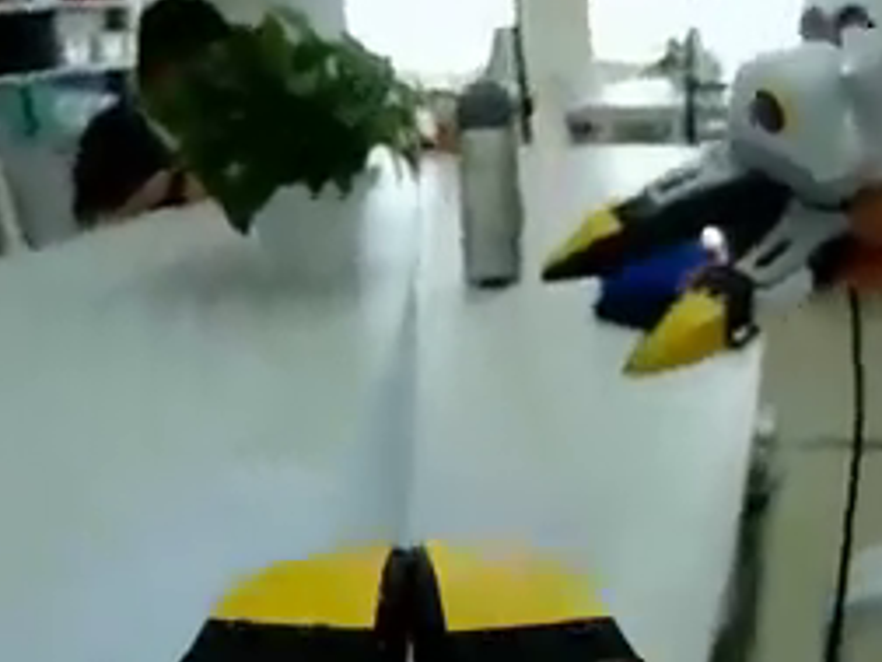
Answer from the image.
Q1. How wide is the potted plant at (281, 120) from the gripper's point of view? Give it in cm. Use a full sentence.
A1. The estimated width of the potted plant at (281, 120) is 25.4 cm.

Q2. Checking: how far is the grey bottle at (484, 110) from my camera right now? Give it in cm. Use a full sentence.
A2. Along the camera's viewing axis, the grey bottle at (484, 110) is 83.7 cm out.

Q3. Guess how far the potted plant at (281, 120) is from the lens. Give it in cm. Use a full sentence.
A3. The potted plant at (281, 120) is at a depth of 85.0 cm.

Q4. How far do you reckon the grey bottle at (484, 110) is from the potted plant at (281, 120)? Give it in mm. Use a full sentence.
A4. A straight line from the grey bottle at (484, 110) to the potted plant at (281, 120) would be 235 mm long.

